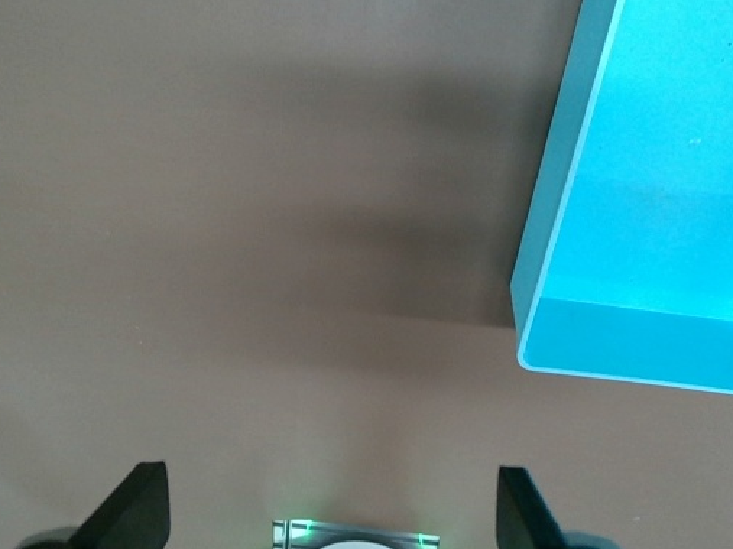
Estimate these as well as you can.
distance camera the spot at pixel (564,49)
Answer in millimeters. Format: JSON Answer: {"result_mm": 404}
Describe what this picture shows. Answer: An empty-looking bright blue box, partly out of frame, sits on a plain brownish-grey surface, with dark gripper fingers at the bottom edge.
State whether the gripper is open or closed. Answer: The gripper is open.
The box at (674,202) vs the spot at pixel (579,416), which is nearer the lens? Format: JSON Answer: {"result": "box at (674,202)"}
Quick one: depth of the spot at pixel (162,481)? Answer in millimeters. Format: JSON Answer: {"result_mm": 146}
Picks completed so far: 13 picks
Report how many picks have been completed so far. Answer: 13 picks have been completed so far.
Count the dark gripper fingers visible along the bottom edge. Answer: Two fingers
